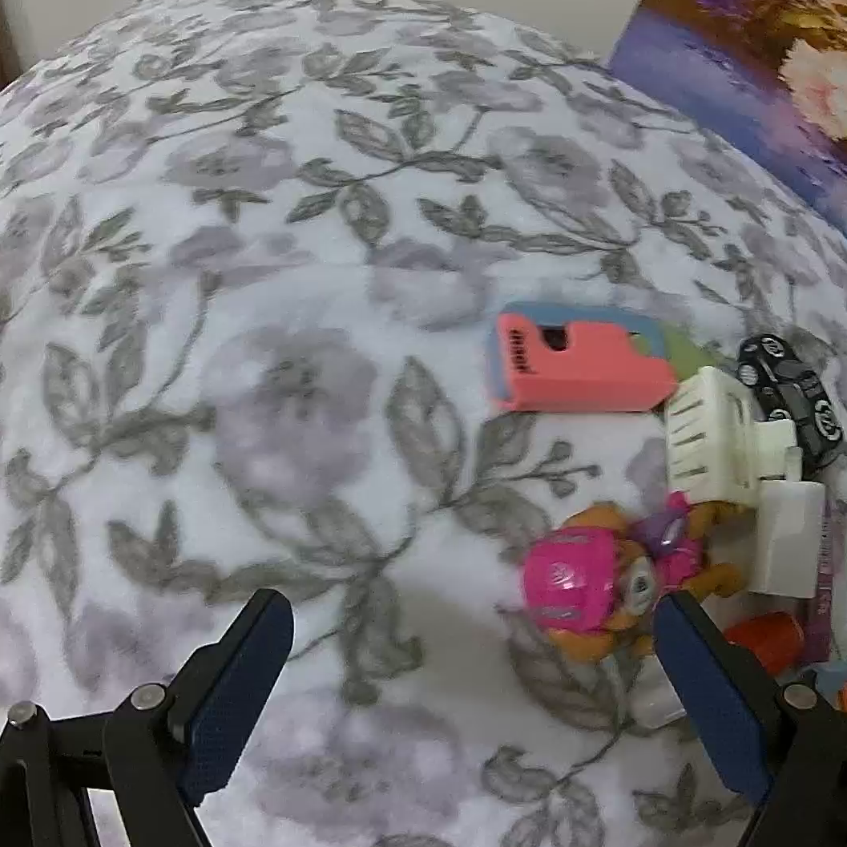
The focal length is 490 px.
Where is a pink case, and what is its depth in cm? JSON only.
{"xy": [567, 574], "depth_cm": 13.2}
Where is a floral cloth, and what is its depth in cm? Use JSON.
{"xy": [167, 324], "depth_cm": 16.0}
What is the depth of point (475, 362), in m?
0.181
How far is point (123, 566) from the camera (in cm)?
13.4
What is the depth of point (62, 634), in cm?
12.1
